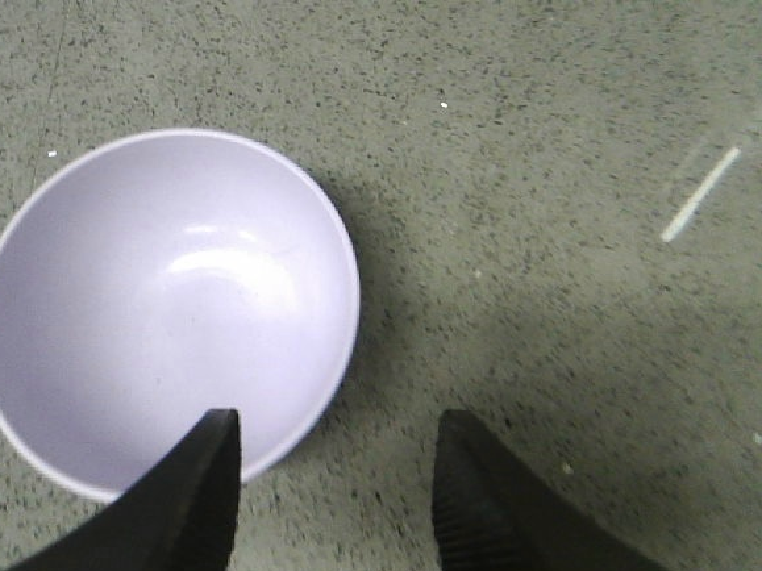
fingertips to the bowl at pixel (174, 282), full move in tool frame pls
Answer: 7.0 cm to the left, then 2.4 cm down, then 16.1 cm forward
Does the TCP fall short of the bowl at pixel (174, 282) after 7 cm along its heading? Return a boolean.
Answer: True
